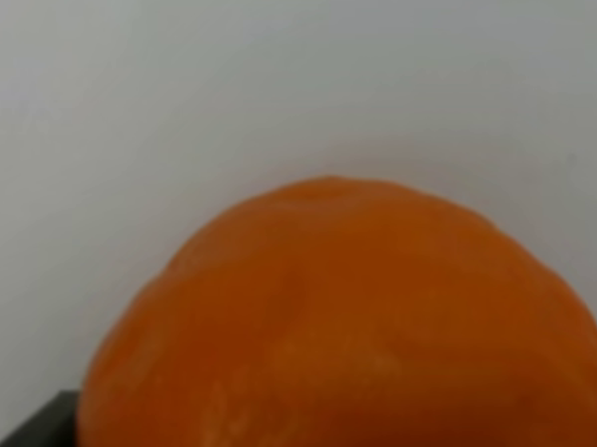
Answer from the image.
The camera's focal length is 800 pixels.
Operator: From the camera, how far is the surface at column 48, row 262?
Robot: approx. 0.128 m
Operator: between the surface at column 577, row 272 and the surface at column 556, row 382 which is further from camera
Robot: the surface at column 577, row 272
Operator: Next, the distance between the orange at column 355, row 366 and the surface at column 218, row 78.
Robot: approx. 0.060 m
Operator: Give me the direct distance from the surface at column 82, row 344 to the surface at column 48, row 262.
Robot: approx. 0.015 m
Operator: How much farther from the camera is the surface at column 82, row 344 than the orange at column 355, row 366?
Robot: approx. 0.053 m
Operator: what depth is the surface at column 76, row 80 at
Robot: approx. 0.121 m
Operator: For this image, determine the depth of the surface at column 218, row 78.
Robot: approx. 0.123 m
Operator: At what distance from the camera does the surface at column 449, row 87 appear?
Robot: approx. 0.126 m
